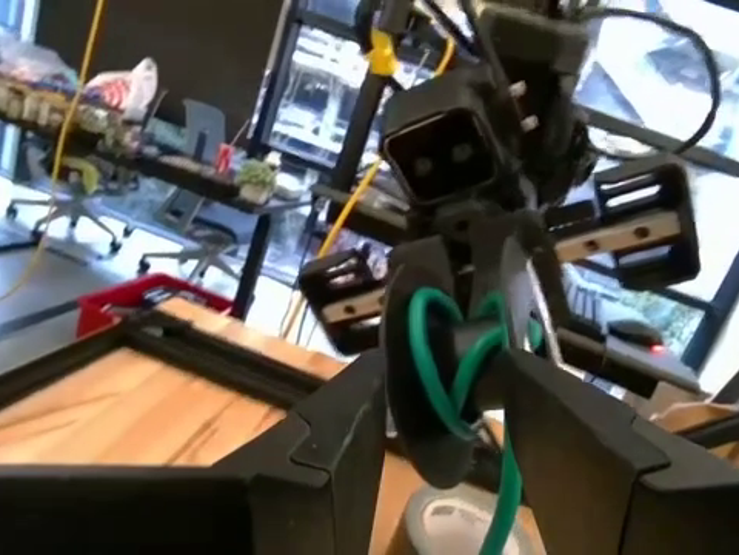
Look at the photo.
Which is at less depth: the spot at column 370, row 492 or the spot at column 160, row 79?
spot at column 370, row 492
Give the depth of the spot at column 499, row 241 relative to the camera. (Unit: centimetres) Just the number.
20.2
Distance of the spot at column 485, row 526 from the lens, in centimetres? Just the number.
38.4
